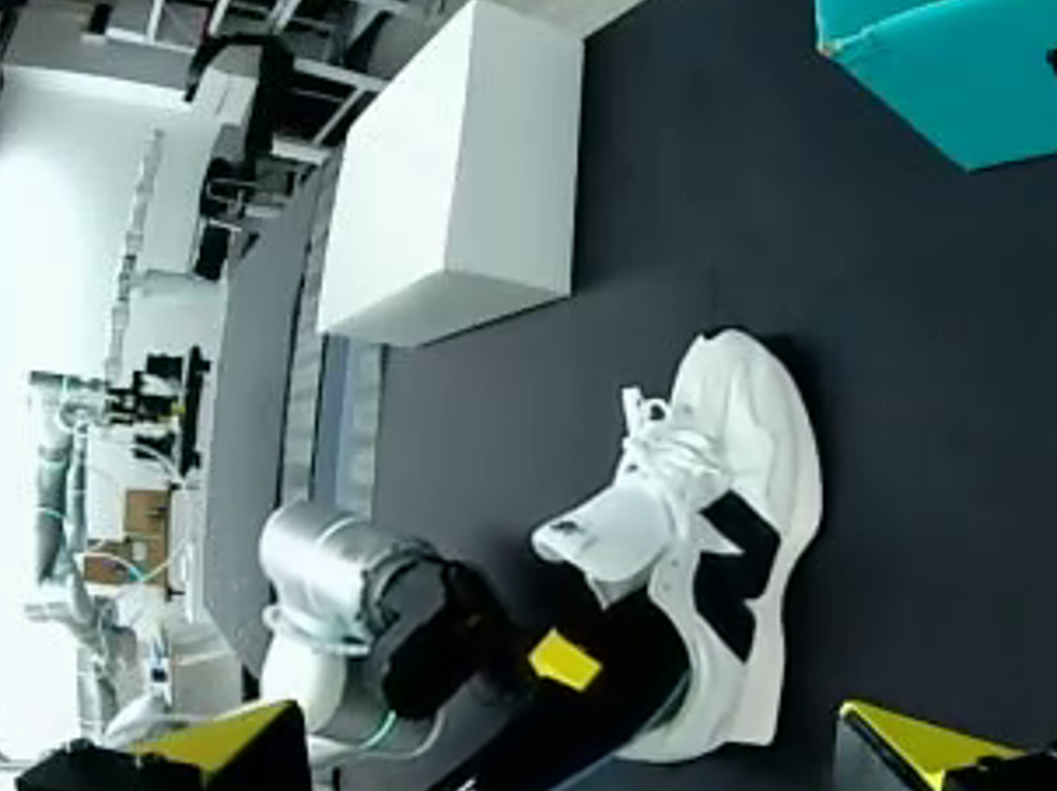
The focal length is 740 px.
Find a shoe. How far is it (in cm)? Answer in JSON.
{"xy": [705, 523], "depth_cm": 44.4}
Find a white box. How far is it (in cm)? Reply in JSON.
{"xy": [456, 197], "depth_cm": 62.8}
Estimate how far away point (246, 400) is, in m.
1.973
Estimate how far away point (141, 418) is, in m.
1.632
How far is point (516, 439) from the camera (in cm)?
76.9
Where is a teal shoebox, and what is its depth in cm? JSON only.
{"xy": [1037, 43], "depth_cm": 24.2}
